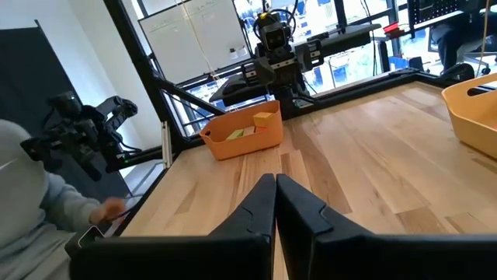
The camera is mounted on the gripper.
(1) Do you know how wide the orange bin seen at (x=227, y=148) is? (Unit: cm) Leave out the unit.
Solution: 19.0
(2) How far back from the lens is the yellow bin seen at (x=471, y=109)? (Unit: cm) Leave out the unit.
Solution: 39.4
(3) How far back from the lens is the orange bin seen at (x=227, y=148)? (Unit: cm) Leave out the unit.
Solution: 61.1
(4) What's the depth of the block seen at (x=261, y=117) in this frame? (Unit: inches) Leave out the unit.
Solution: 25.0
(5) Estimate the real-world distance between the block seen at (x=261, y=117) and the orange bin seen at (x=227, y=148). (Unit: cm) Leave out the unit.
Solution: 11.7
